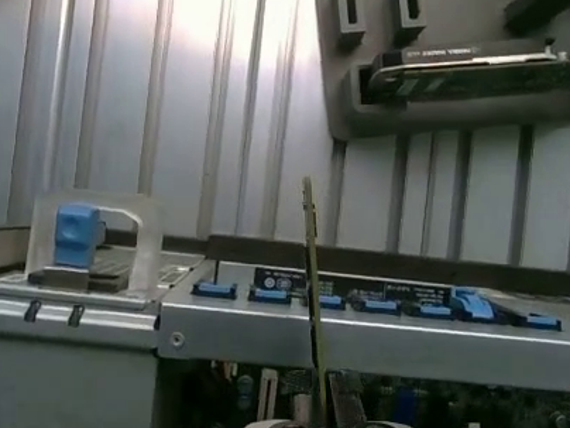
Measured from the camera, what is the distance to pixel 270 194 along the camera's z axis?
13.69 inches

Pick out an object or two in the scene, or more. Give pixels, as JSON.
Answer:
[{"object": "ram", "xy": [313, 283]}]

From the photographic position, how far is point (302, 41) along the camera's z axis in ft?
1.14

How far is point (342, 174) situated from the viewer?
35.1 cm

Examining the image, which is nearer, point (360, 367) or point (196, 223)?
point (360, 367)

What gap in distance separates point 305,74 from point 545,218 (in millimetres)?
180

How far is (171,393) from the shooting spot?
22.4 centimetres

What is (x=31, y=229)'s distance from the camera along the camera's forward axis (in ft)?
0.69

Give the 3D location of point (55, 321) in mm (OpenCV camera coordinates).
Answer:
(-74, 35, 179)

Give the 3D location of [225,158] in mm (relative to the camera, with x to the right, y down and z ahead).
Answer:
(-37, -34, 346)

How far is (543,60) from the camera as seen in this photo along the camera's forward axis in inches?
10.69

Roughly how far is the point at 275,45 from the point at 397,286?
6.55 inches

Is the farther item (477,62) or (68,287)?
(477,62)

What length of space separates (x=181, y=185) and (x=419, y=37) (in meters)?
0.17

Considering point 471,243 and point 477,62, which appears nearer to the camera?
point 477,62

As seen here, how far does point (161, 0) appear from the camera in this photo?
34.4 centimetres

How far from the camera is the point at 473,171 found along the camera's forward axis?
1.165 ft

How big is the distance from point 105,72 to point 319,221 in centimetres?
16.2
